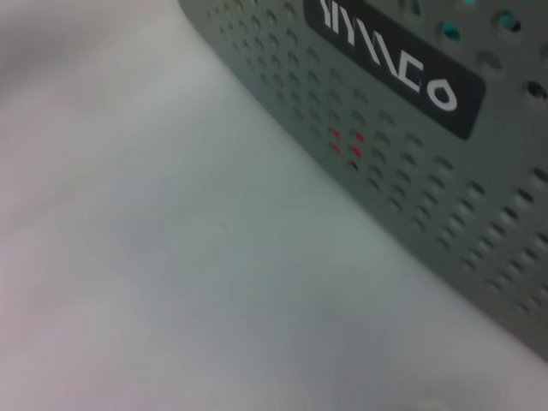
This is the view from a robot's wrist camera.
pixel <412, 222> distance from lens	182 millimeters.
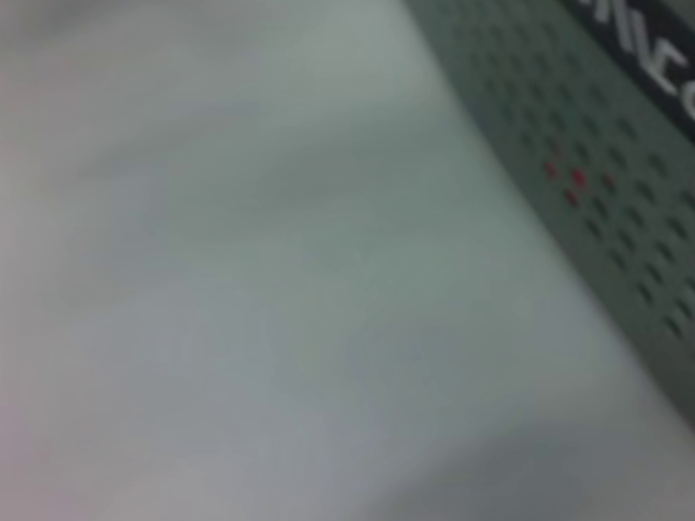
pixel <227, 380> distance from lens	248 millimeters.
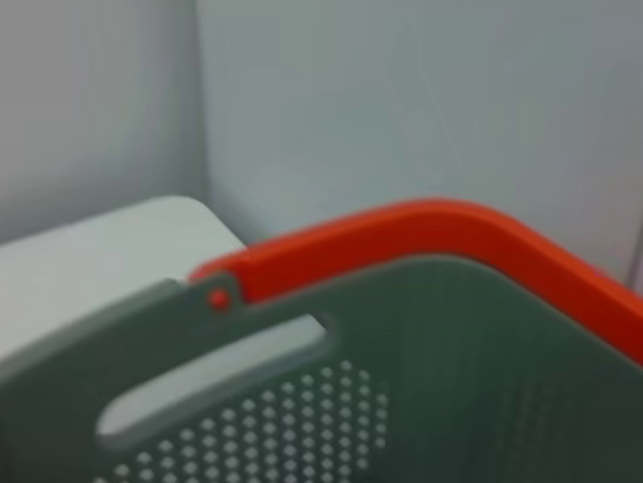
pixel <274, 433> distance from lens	454 millimeters.
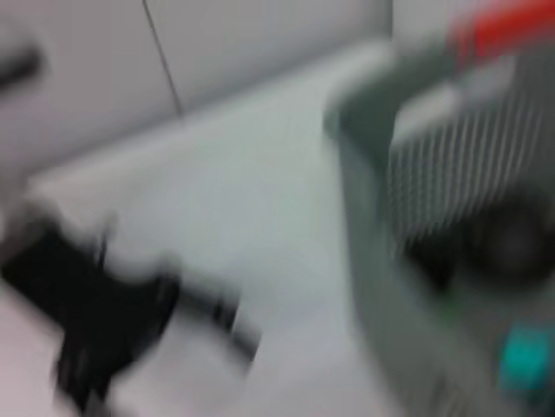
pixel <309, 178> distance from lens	613 millimeters.
